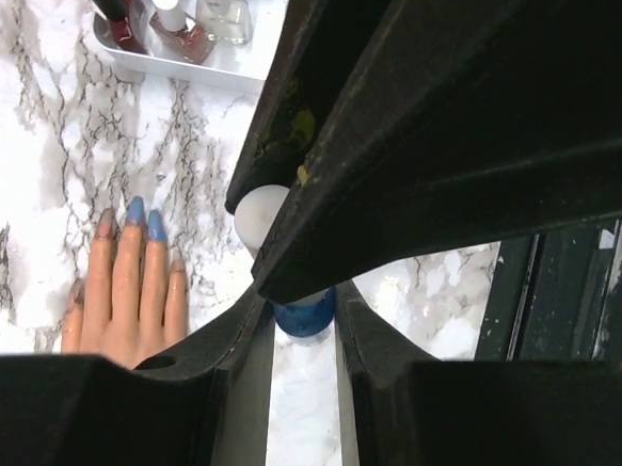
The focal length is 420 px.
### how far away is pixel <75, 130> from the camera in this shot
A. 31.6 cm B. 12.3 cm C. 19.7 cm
A. 31.6 cm

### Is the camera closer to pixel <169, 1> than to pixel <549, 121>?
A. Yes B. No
B. No

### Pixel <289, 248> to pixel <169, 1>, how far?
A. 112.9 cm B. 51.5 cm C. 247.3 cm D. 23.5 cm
D. 23.5 cm

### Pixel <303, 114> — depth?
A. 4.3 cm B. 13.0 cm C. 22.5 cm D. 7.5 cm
D. 7.5 cm

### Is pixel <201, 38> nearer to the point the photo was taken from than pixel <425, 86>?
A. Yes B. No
B. No

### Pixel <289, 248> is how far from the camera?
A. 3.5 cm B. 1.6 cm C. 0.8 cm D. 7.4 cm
D. 7.4 cm

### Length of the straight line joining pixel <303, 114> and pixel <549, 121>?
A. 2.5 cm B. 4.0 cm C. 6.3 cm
B. 4.0 cm

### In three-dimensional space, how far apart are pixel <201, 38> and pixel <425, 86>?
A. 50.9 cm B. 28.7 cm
B. 28.7 cm

